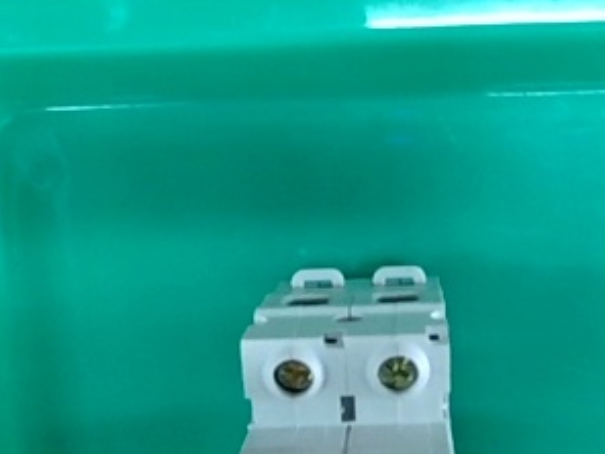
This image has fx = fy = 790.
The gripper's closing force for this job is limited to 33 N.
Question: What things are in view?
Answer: A circuit breaker and a tray

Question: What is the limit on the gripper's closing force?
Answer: The closing force is limited to 33 N.

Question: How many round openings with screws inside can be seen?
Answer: Two

Question: How far is the circuit breaker at column 342, row 434 from where the picture was taken?
Answer: 137 millimeters

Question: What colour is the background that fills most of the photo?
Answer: Green

